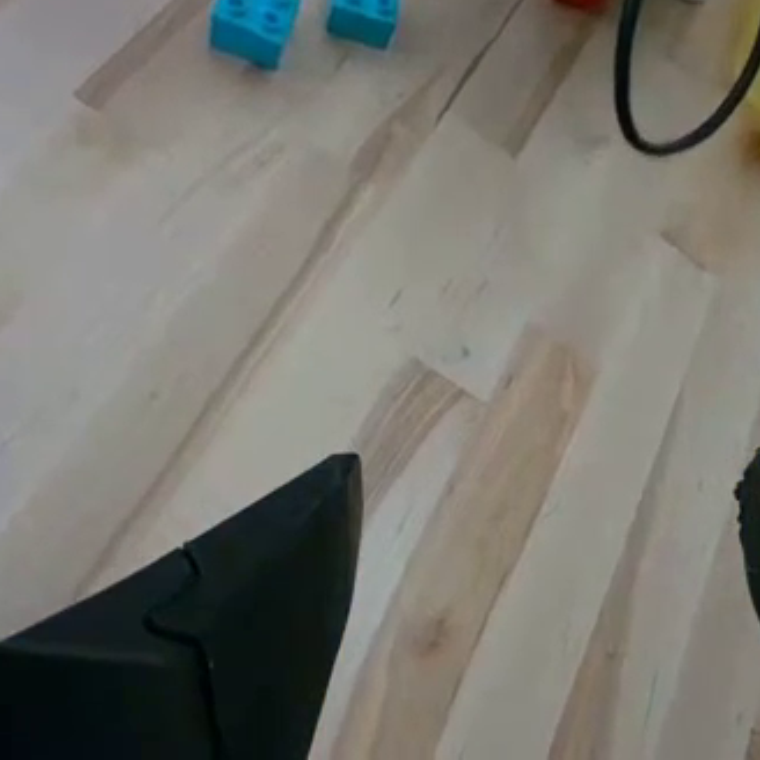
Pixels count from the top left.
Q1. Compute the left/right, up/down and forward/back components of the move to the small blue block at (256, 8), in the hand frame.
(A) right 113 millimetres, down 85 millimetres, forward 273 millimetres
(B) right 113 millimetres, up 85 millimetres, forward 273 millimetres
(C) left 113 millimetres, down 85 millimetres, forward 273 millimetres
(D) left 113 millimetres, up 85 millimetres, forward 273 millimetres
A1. D

